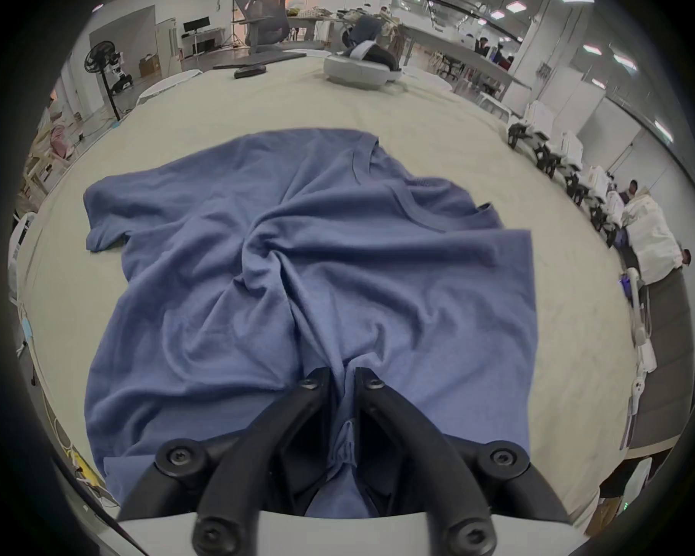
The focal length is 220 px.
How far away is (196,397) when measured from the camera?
0.321ft

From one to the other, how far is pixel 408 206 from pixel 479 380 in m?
0.15

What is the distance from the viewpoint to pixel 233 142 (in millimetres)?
185

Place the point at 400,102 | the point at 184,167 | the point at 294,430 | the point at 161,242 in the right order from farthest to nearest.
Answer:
the point at 400,102, the point at 184,167, the point at 161,242, the point at 294,430

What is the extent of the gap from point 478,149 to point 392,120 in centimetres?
18.5

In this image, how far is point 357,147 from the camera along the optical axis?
21.9cm

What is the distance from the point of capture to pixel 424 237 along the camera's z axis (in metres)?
0.15

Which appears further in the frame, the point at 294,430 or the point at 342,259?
the point at 342,259

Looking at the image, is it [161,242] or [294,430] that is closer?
[294,430]

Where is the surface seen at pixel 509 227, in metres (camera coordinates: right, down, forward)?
(0.214, -0.066, 0.230)

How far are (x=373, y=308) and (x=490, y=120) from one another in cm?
81.3

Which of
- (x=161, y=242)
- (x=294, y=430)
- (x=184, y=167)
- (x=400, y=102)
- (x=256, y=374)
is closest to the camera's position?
(x=294, y=430)

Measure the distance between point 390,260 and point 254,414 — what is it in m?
0.14

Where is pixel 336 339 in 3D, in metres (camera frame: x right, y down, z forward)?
(-0.006, 0.035, 0.119)

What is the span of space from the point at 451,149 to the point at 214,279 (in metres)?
0.37

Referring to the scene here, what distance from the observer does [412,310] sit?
0.14 metres

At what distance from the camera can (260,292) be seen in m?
0.12

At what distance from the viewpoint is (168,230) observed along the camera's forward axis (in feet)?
0.44

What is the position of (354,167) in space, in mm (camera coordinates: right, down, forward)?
(7, -115, 208)

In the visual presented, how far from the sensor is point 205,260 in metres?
0.13

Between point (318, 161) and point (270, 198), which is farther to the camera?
point (318, 161)

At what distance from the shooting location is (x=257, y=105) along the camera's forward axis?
0.875ft

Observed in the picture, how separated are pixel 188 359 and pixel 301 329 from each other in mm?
76
